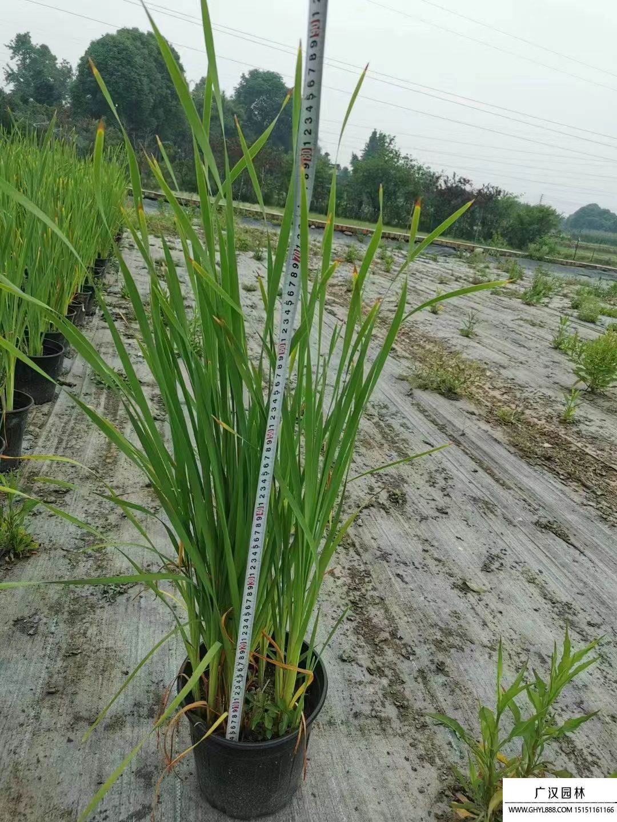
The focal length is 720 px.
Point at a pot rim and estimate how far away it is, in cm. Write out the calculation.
Pixel: (265, 741)
Edges: (191, 723), (324, 702)
Span in the image = sqrt((324 - 191)**2 + (723 - 702)**2) = 135 px
Physical span ~ 22.8 cm
Depth = focal length * physical span / span in the image = 720 * 22.8 / 135 = 121.6 cm
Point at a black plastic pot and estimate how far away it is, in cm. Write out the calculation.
Pixel: (35, 378)
Edges: (29, 394), (56, 342)
Span in the image = sqrt((56 - 29)**2 + (394 - 342)**2) = 59 px
Physical span ~ 18.5 cm
Depth = focal length * physical span / span in the image = 720 * 18.5 / 59 = 225.8 cm
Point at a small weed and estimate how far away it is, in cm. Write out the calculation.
Pixel: (445, 373)
Edges: (405, 378), (479, 370)
Span in the image = sqrt((479 - 405)**2 + (378 - 370)**2) = 74 px
Physical span ~ 31.1 cm
Depth = focal length * physical span / span in the image = 720 * 31.1 / 74 = 302.6 cm
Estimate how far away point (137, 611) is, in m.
1.595
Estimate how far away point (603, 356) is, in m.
3.092
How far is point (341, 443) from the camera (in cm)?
117.6
